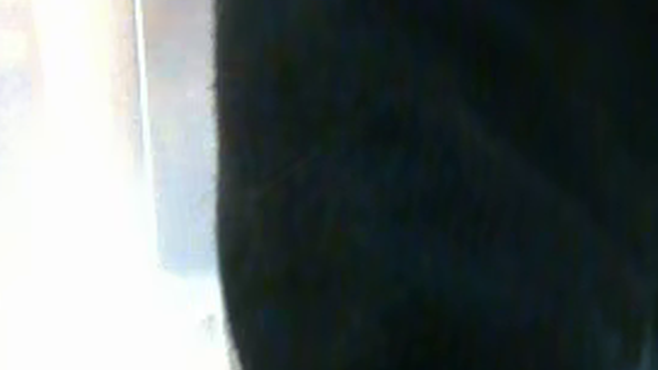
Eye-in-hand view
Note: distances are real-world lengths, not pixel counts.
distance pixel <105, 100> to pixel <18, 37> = 2.8cm
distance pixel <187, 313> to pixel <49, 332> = 3.9cm
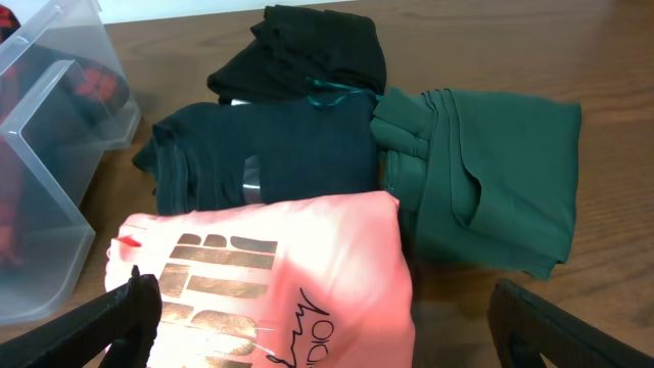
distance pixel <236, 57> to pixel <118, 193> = 16.9cm
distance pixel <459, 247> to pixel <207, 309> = 14.3cm
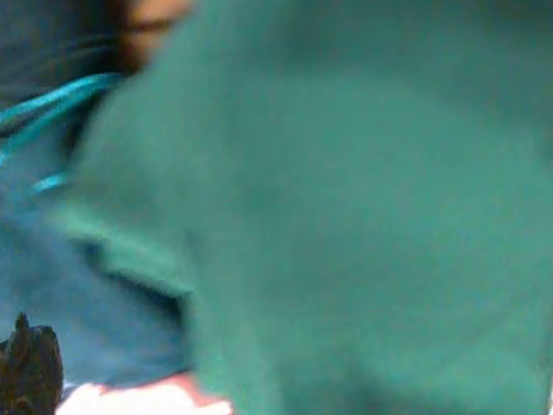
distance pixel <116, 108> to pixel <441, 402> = 14.1cm
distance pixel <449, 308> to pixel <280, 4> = 9.8cm
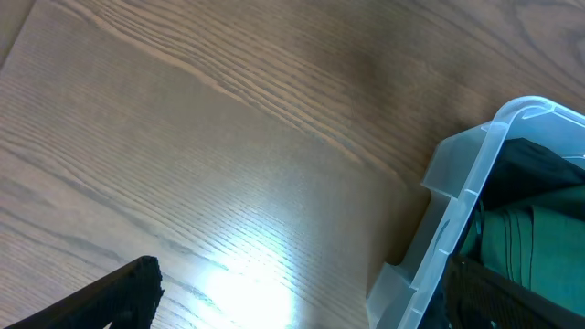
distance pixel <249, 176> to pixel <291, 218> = 7.1cm
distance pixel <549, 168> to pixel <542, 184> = 1.6cm
